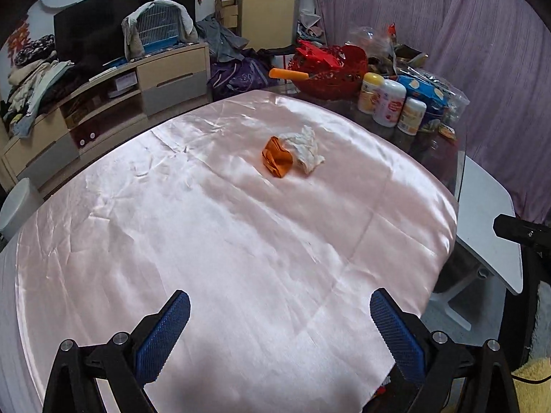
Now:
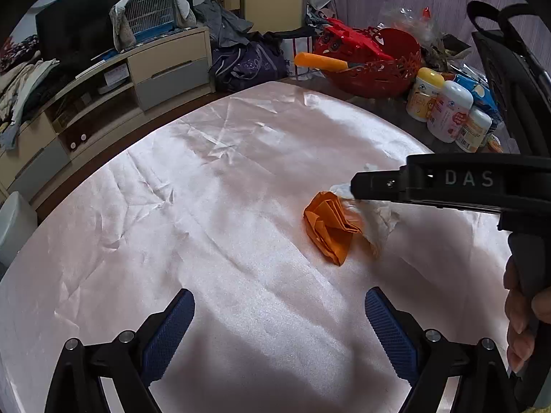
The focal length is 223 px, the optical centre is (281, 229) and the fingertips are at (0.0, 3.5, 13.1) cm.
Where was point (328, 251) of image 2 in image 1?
[273, 168]
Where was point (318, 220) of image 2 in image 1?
[267, 152]
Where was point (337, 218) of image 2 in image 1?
[277, 147]
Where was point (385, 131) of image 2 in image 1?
[326, 115]
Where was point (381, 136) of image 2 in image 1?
[323, 119]
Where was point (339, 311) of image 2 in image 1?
[279, 199]
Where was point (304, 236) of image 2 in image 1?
[261, 164]
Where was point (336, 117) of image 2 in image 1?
[294, 110]
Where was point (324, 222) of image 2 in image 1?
[270, 152]
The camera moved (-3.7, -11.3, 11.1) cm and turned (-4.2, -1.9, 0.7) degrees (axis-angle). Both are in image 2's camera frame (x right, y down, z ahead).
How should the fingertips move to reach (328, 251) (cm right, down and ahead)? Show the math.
In image 1: (273, 168)
Lens distortion: small
With the camera's turn undone = (273, 168) rotated by (4.2, 1.9, -0.7) degrees = (279, 150)
Parallax in y = 150 − 251 = -101 px
Pixels from centre = 150 − 229 = -79 px
Depth = (focal length × move down − pixels from centre × move ahead) ÷ parallax = (223 × (-11.3) − (-79) × 11.1) ÷ (-101) = (-2519.9 − (-876.9)) ÷ (-101) = -1643 ÷ (-101) = 16.3 cm
Right of the camera = (x − centre x) × depth ÷ focal length = (328 − 281) × 16.3 ÷ 223 = 3.4 cm
Down from the camera = (y − centre y) × depth ÷ focal length = (251 − 229) × 16.3 ÷ 223 = 1.6 cm
From the fingertips = (right, down, depth) − fingertips = (3.4, 1.6, 16.3) − (0.0, 3.5, 13.1) = (3.4, -1.9, 3.2) cm
Between the fingers? no
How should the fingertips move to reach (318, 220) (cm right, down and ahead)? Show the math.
In image 1: (267, 152)
Lens distortion: small
With the camera's turn undone = (267, 152) rotated by (4.2, 1.9, -0.7) degrees = (273, 133)
Parallax in y = 133 − 220 = -87 px
Pixels from centre = 133 − 229 = -96 px
Depth = (focal length × move down − pixels from centre × move ahead) ÷ parallax = (223 × (-11.3) − (-96) × 11.1) ÷ (-87) = (-2519.9 − (-1065.6)) ÷ (-87) = -1454.3 ÷ (-87) = 16.7 cm
Right of the camera = (x − centre x) × depth ÷ focal length = (318 − 281) × 16.7 ÷ 223 = 2.8 cm
Down from the camera = (y − centre y) × depth ÷ focal length = (220 − 229) × 16.7 ÷ 223 = -0.7 cm
From the fingertips = (right, down, depth) − fingertips = (2.8, -0.7, 16.7) − (0.0, 3.5, 13.1) = (2.8, -4.2, 3.6) cm
Between the fingers? no
